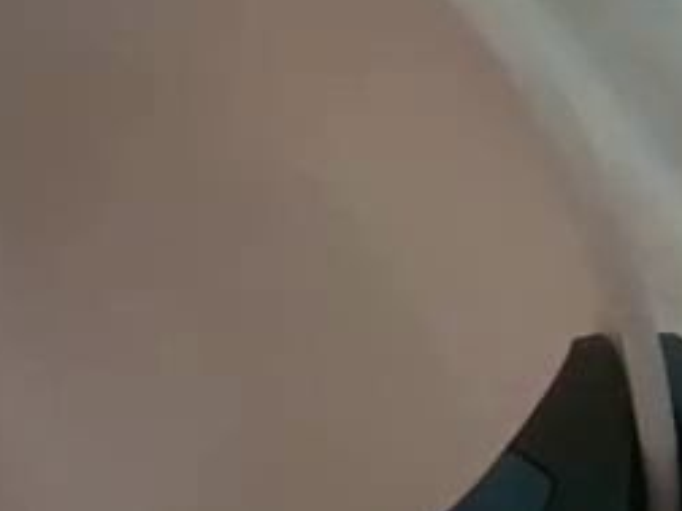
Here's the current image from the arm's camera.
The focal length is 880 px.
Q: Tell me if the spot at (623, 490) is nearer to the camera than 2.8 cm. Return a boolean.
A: false
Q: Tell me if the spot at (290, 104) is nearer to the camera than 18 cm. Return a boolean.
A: true
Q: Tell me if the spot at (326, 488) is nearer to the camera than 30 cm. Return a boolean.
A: true
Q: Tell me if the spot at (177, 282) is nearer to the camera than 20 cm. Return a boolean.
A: true
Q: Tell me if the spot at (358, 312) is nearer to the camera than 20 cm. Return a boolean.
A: true
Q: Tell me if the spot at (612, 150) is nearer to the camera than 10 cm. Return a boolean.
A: false
